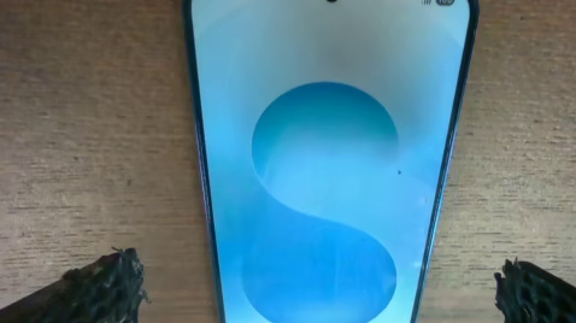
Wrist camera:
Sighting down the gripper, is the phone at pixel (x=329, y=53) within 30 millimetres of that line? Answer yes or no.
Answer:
No.
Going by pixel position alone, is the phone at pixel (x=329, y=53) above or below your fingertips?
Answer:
Above.
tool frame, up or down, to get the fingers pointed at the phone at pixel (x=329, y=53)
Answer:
Up.
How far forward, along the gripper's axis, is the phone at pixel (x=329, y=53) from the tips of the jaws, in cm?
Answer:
3.1 centimetres.
